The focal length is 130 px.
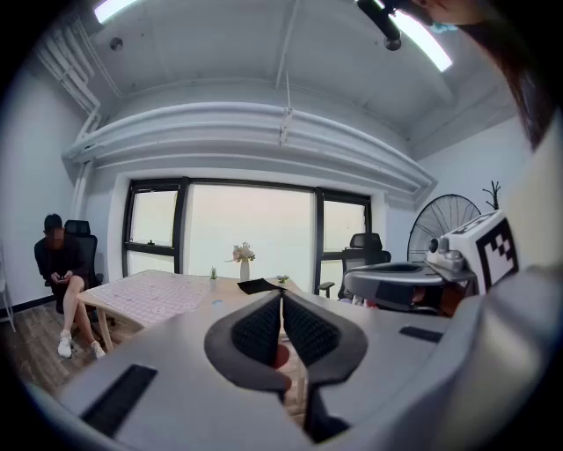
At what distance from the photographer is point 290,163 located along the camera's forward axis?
1.362 m

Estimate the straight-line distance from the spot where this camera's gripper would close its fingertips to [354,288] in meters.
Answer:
0.071

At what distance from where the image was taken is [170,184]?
4.433 ft

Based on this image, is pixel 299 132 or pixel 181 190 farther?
pixel 181 190

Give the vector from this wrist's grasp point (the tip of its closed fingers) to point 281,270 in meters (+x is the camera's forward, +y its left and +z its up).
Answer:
(1.474, 0.009, -0.511)

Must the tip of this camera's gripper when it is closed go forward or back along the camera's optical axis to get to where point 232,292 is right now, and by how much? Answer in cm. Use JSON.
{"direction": "forward", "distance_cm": 71.5}

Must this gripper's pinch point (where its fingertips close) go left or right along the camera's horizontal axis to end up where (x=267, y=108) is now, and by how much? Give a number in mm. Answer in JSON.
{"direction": "left", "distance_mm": 105}

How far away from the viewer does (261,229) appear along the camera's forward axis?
1586 millimetres

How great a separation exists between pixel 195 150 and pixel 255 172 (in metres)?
0.710

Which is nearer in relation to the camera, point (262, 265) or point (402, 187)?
point (262, 265)

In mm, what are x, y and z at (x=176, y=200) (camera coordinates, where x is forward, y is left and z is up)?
(1335, 1250, 295)

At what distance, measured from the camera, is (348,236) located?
1785 millimetres

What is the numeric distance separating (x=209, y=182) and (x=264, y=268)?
4.048ft

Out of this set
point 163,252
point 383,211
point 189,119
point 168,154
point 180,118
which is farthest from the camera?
point 383,211

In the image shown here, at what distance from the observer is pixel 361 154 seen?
1219 millimetres

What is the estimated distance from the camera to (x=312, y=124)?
90.1cm

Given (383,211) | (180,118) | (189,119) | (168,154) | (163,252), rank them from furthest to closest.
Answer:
(383,211), (163,252), (168,154), (189,119), (180,118)

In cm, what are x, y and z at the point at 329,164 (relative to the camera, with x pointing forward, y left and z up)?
(146.1, -57.8, 72.9)

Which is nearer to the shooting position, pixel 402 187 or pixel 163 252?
pixel 163 252

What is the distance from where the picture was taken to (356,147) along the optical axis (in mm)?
1148

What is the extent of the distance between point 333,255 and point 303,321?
5.822 ft

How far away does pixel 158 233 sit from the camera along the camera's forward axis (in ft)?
4.351

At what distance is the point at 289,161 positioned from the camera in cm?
136.0

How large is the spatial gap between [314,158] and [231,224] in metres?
1.235

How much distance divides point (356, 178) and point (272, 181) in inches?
43.09

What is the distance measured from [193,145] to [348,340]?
5.628 ft

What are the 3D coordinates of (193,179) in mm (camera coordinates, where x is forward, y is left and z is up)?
(1422, 1087, 566)
